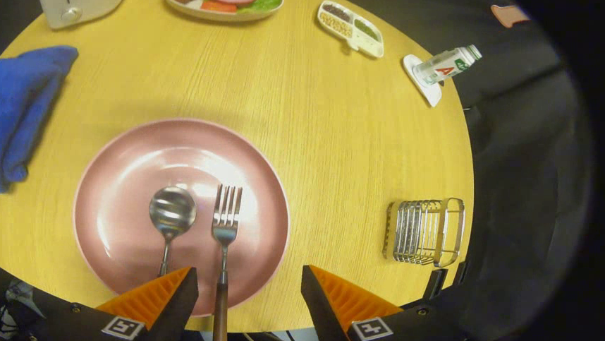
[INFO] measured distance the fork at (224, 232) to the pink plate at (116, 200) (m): 0.111
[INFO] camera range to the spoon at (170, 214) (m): 0.178
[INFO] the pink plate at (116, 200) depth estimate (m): 0.160
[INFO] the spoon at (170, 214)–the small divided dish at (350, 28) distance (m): 0.491
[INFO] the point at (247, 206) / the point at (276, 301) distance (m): 0.135
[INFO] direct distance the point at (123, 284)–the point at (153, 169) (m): 0.132
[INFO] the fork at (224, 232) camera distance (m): 0.205
